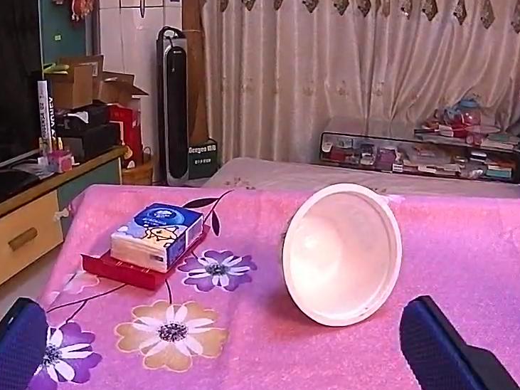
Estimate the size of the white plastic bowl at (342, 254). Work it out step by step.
Actual size ≈ 9.4 cm
Edges: (342, 183), (342, 326)
Size in pixels = 326 − 183 = 143 px
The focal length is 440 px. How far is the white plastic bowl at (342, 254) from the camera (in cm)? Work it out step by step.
Depth = focal length × actual size / size in pixels = 440 × 9.4 / 143 = 28.9 cm
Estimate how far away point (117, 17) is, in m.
2.357
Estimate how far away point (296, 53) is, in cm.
269.8
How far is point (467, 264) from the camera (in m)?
0.338
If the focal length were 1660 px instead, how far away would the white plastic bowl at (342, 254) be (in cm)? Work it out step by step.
Depth = focal length × actual size / size in pixels = 1660 × 9.4 / 143 = 109.1 cm
